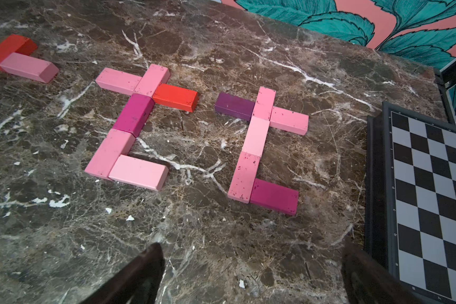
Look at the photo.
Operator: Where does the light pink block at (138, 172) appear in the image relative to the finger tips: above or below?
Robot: Above.
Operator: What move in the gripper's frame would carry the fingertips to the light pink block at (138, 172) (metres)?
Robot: Left 0.143 m, then down 0.035 m, then forward 0.123 m.
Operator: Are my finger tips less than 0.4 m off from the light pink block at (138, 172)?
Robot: Yep.
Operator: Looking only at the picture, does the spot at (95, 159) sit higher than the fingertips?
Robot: Yep.
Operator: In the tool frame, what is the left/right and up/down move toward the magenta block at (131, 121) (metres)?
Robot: Left 0.169 m, then up 0.010 m.
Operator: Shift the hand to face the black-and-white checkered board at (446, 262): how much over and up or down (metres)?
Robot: Right 0.219 m, then down 0.107 m.
